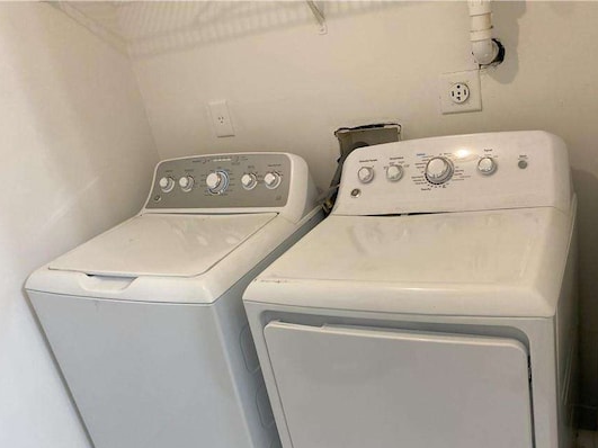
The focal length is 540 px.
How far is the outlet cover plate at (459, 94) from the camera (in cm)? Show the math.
Edge pixels: (461, 71), (461, 113)
Real size: about 10.8 cm
Size in pixels = 113 - 71 = 42 px
Depth = focal length * real size / size in pixels = 540 * 10.8 / 42 = 138.9 cm
